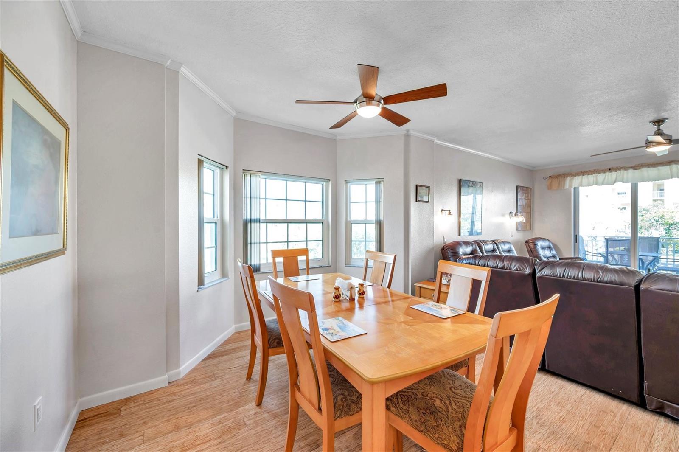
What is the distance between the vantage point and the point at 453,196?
493 centimetres

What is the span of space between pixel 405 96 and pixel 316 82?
3.16ft

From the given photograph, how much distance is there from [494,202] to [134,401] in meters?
6.20

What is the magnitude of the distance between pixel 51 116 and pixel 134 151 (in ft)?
2.23

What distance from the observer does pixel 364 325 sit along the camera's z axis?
61.0 inches

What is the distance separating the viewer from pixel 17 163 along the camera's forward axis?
1.14 m

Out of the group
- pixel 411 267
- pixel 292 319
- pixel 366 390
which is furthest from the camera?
pixel 411 267

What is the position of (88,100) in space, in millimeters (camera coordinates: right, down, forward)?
(-1798, -901, 2006)

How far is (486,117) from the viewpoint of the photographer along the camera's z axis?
3.55 m

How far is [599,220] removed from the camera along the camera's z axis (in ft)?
19.1

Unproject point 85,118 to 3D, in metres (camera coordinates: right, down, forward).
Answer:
(-1.81, -0.77, 1.99)

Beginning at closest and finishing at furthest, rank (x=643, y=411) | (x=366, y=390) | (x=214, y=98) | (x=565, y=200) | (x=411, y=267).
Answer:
(x=366, y=390), (x=643, y=411), (x=214, y=98), (x=411, y=267), (x=565, y=200)

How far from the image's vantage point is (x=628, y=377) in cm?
203

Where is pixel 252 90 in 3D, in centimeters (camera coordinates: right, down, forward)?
(-88, -137, 283)

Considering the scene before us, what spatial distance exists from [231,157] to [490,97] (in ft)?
9.72

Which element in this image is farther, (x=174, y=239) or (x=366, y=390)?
(x=174, y=239)

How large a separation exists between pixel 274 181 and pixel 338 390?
298cm

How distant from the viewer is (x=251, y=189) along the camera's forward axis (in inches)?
139

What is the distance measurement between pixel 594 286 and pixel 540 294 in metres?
0.40

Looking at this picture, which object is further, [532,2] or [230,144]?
[230,144]

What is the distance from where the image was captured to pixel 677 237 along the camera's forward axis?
16.3ft

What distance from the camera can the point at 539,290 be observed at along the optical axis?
2453mm

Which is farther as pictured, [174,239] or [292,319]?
[174,239]
